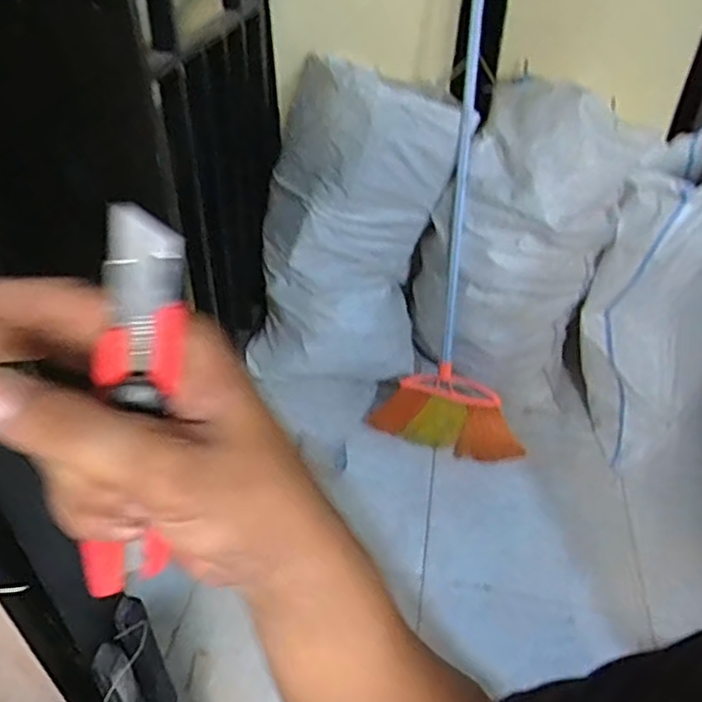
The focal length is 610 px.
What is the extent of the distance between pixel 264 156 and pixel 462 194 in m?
0.491

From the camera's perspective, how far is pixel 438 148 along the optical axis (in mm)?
1137

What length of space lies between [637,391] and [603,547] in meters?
0.339

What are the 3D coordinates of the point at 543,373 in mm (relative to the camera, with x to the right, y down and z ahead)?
(453, 52, 1442)

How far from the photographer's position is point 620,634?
103.9 centimetres

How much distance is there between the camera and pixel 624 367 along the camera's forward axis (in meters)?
1.305

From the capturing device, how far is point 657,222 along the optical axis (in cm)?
117.4

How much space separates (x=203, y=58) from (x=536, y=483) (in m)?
1.072

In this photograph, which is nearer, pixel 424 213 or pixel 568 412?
pixel 424 213

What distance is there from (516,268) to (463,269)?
0.354 feet

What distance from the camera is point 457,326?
4.488 feet

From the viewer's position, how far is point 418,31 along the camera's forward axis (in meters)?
1.279

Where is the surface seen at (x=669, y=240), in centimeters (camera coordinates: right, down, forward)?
(60.5, -21.0, 116.5)

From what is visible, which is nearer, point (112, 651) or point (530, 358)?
point (112, 651)

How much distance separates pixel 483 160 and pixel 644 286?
0.416m

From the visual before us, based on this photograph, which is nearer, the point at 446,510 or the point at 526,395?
the point at 446,510

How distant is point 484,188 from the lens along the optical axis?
1.142m

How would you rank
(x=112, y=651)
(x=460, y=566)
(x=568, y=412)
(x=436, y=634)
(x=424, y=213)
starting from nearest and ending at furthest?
(x=112, y=651) → (x=436, y=634) → (x=460, y=566) → (x=424, y=213) → (x=568, y=412)

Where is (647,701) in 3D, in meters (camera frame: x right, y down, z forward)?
(0.146, 0.173, 0.303)

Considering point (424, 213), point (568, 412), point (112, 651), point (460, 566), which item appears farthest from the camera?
point (568, 412)

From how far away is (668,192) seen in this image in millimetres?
1134

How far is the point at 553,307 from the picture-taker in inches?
52.00

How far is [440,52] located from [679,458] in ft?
3.392
